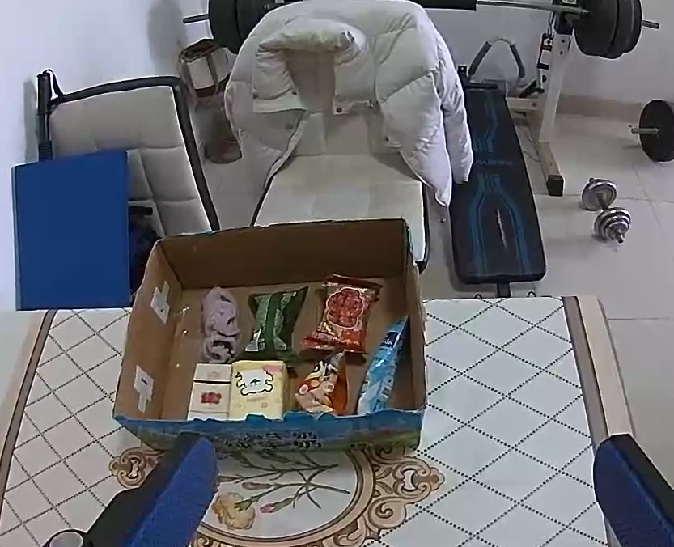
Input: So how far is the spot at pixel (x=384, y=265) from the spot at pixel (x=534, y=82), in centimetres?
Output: Around 170.4 centimetres
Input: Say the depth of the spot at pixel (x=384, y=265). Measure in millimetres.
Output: Around 664 millimetres
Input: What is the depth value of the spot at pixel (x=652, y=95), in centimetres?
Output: Around 195.4 centimetres
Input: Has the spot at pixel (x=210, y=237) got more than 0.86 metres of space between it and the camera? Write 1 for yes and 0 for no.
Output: 0
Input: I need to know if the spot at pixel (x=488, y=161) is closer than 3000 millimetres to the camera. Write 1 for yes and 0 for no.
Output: 1
